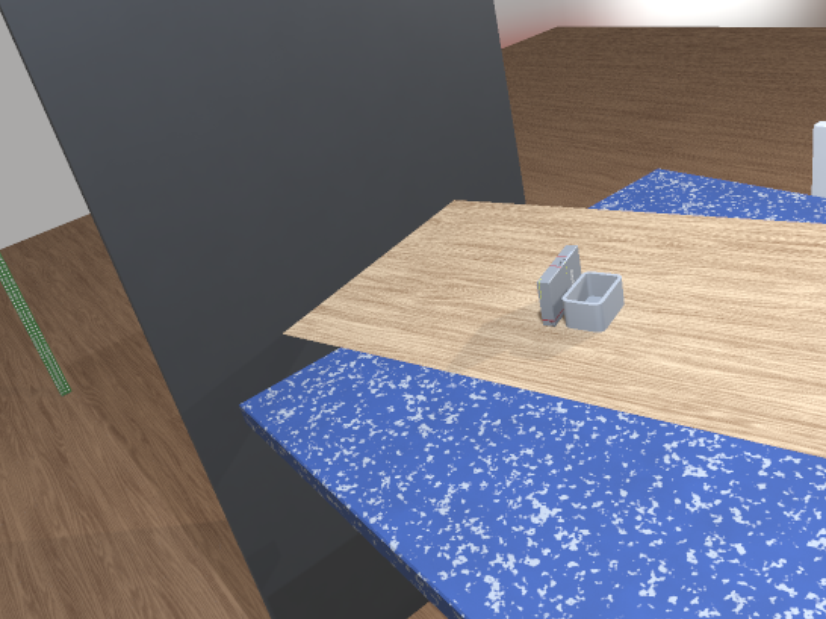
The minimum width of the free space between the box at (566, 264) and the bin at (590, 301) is 0.4 inches.
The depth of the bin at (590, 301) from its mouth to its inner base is 1.2 inches.
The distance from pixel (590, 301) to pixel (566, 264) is 2.2 inches.
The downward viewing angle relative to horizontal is 29°.
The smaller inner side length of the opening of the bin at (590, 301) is 1.6 inches.
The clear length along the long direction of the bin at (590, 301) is 2.4 inches.
